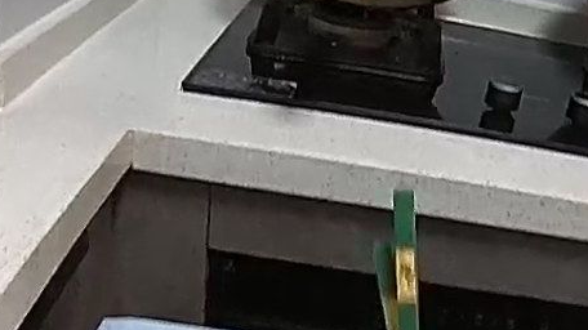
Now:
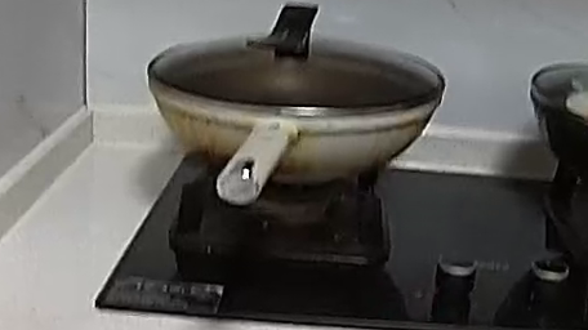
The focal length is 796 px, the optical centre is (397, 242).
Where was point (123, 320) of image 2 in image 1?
[206, 100]
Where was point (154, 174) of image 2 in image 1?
[228, 4]
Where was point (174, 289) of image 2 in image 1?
[253, 80]
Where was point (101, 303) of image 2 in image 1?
[186, 85]
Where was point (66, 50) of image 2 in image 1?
out of view
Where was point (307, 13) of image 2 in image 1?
out of view
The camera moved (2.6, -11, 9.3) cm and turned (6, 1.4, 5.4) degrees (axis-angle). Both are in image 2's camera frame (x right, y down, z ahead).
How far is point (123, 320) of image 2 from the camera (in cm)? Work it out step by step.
In image 1: (206, 100)
Lens distortion: too large to triangulate
Depth: about 67.1 cm
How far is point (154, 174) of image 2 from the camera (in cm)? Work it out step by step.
In image 1: (228, 4)
Lens distortion: too large to triangulate
Depth: about 100.5 cm
